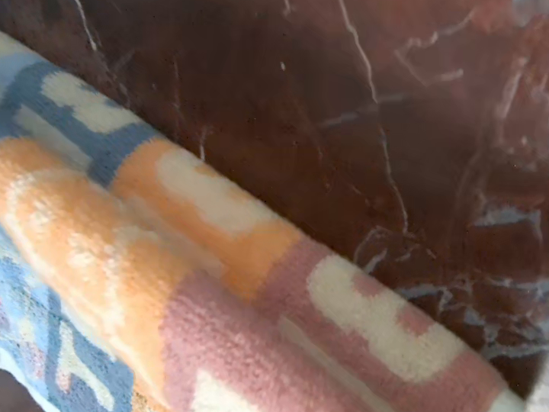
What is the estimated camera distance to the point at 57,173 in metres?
0.138

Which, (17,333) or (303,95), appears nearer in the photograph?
(303,95)

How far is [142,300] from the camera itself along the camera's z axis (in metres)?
0.116

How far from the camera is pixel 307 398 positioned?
9.6 centimetres

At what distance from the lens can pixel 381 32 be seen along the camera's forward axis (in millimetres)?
124

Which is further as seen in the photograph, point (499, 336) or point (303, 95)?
point (303, 95)

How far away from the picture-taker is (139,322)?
0.381 feet

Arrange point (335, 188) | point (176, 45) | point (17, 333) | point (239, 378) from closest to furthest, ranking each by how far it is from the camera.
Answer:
point (239, 378) → point (335, 188) → point (176, 45) → point (17, 333)

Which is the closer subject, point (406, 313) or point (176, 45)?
point (406, 313)

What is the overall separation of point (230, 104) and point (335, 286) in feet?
0.215

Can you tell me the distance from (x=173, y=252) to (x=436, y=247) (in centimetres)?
6.3

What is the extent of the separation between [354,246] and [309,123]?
34 millimetres

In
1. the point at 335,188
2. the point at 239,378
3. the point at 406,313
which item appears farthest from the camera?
the point at 335,188

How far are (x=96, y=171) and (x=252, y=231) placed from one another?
0.055m

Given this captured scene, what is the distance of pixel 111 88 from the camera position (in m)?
0.203

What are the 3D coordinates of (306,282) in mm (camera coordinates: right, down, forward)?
(9, 18, 132)

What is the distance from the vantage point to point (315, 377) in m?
0.098

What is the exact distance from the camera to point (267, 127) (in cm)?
15.7

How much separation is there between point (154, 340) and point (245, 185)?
2.55 inches

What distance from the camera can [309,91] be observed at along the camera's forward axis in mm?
143

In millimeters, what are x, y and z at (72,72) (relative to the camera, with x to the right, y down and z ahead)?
(-73, -47, 217)

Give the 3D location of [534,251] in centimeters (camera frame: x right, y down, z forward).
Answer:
(6.0, 1.0, 10.9)
